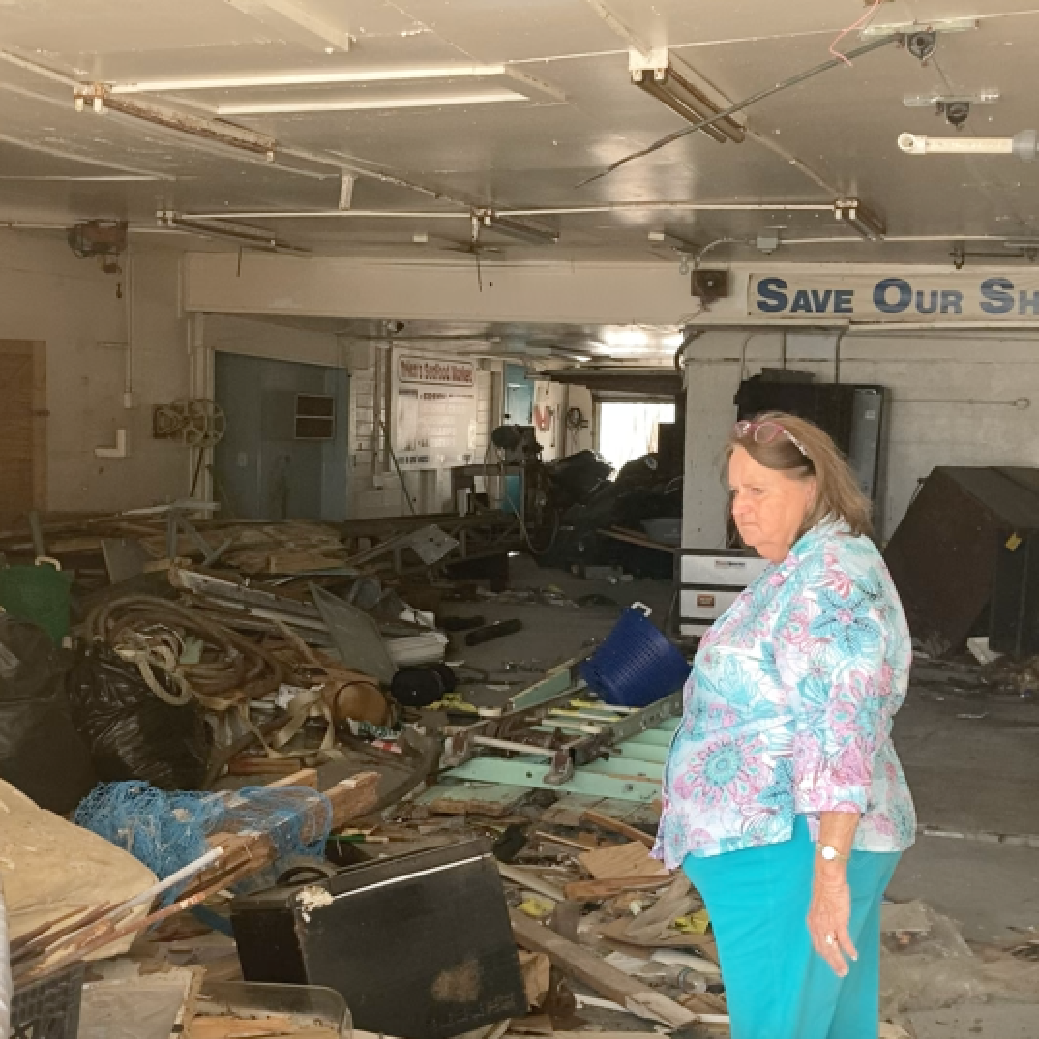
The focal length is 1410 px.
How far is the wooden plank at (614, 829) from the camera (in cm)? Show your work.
Edge pixels: (582, 814), (654, 843)
Physical span ≈ 30.5 cm
Apparent span = sqrt((654 - 582)^2 + (843 - 814)^2) = 78 px
Distance = focal length * physical span / apparent span = 1410 * 30.5 / 78 = 551.3 cm
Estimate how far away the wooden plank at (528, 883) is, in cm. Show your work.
Edge pixels: (497, 865), (566, 898)
Physical span ≈ 26.5 cm
Apparent span = sqrt((566 - 497)^2 + (898 - 865)^2) = 76 px
Distance = focal length * physical span / apparent span = 1410 * 26.5 / 76 = 491.6 cm
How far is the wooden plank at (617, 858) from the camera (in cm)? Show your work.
Edge pixels: (576, 858), (669, 874)
Physical span ≈ 33.5 cm
Apparent span = sqrt((669 - 576)^2 + (874 - 858)^2) = 94 px
Distance = focal length * physical span / apparent span = 1410 * 33.5 / 94 = 502.5 cm
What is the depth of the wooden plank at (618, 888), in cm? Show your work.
Edge pixels: (564, 889), (669, 883)
Physical span ≈ 35.6 cm
Apparent span = sqrt((669 - 564)^2 + (889 - 883)^2) = 105 px
Distance = focal length * physical span / apparent span = 1410 * 35.6 / 105 = 478.1 cm
